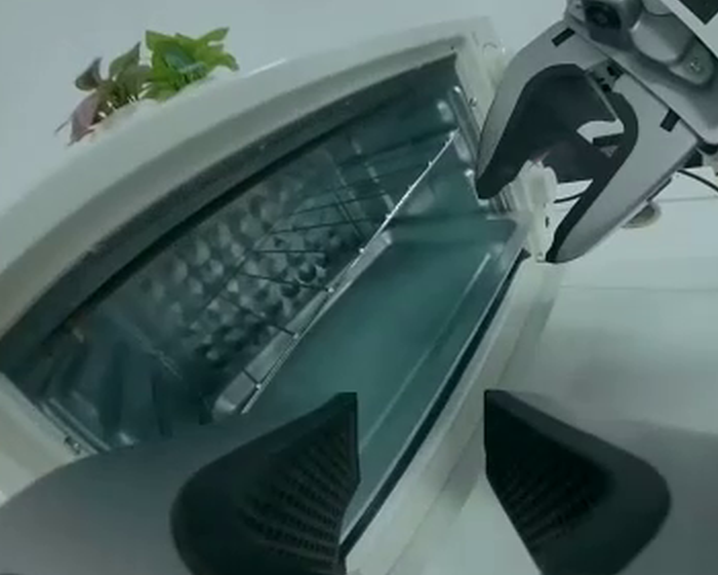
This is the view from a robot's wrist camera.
Operator: Which lies at the greater depth: the spot at pixel column 630, row 346 or the spot at pixel column 526, row 450? Answer in a sentence.
Robot: Of the spot at pixel column 630, row 346 and the spot at pixel column 526, row 450, the more remote from the camera is the spot at pixel column 630, row 346.
Operator: Which lies at the greater depth: the spot at pixel column 300, row 436 or the spot at pixel column 401, row 81? Answer in a sentence.
Robot: Of the spot at pixel column 300, row 436 and the spot at pixel column 401, row 81, the more remote from the camera is the spot at pixel column 401, row 81.
Operator: Which lies at the greater depth: the spot at pixel column 663, row 64 or the spot at pixel column 692, row 274? Answer in a sentence.
Robot: Of the spot at pixel column 663, row 64 and the spot at pixel column 692, row 274, the more remote from the camera is the spot at pixel column 692, row 274.
Operator: the camera and the spot at pixel column 448, row 72 less than 30 cm apart?
Robot: Yes
Operator: The spot at pixel column 663, row 64 from the spot at pixel column 300, row 436, distance, in cm? Answer in a sentence.
Robot: As the crow flies, the spot at pixel column 663, row 64 to the spot at pixel column 300, row 436 is 19.3 cm.
